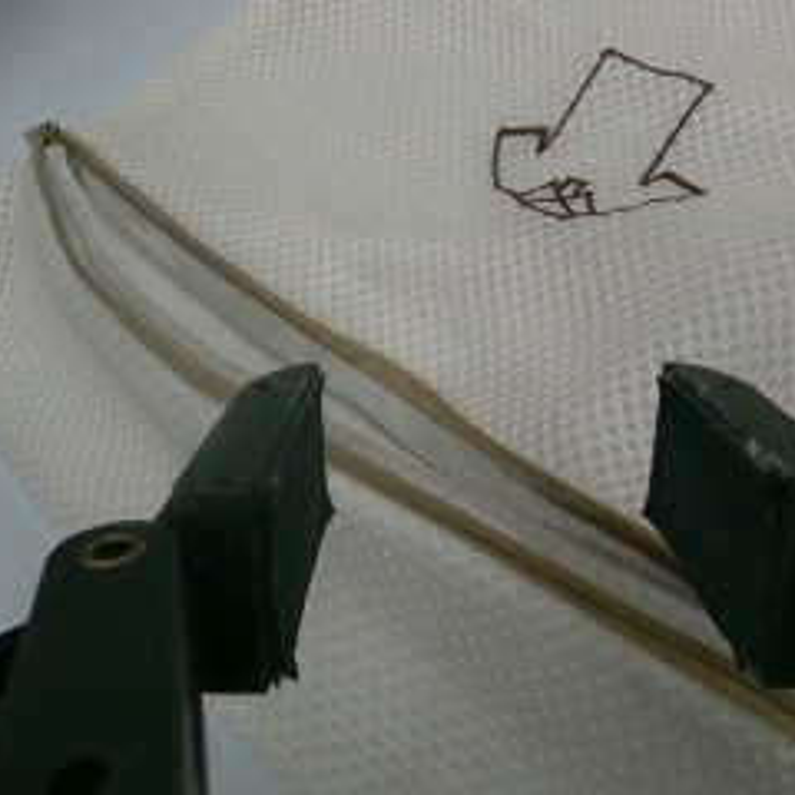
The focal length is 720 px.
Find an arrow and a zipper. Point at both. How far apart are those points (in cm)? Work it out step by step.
Arrow: pixel (594, 144), depth ~ 20.0 cm
Zipper: pixel (180, 356), depth ~ 17.6 cm
Offset across the image ~ 12.2 cm
Depth offset = 20.0 - 17.6 = 2.4 cm
Total distance = sqrt(offset across the image**2 + depth offset**2) = sqrt(12.2**2 + 2.4**2) = 12.4 cm
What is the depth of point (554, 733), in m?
0.131
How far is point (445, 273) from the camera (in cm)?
18.7
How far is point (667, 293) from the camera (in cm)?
16.5
